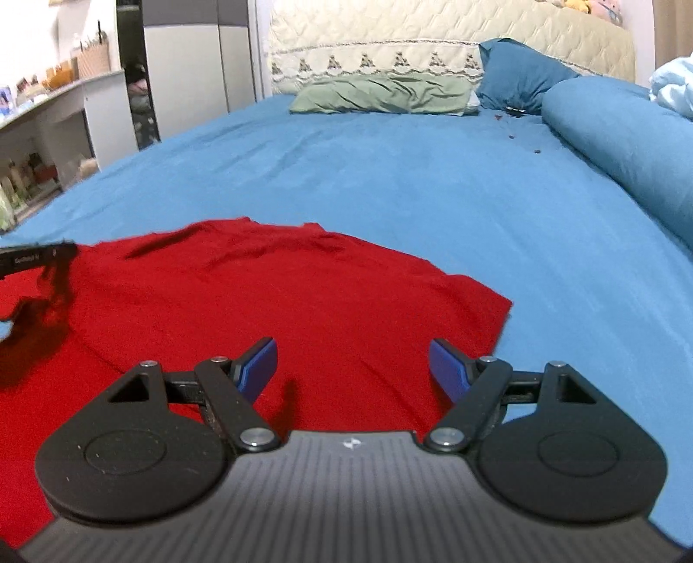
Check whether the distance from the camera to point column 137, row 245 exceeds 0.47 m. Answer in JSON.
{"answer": false}
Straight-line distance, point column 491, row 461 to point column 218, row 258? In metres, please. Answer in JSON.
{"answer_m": 0.242}
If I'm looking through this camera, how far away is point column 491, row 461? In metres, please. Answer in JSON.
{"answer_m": 0.048}
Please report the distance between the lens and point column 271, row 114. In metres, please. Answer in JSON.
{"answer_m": 0.958}
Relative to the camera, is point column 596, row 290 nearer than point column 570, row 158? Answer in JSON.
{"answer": true}
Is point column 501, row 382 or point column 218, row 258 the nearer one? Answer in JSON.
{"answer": "point column 501, row 382"}
